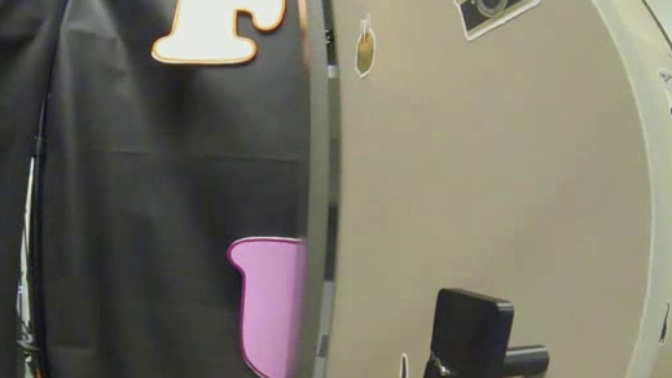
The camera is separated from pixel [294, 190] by 65.4 centimeters.
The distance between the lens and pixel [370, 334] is 24.9 centimeters.
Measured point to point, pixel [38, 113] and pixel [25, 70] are 9.1 centimeters apart.
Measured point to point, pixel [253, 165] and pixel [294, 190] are 8.1 centimeters apart.
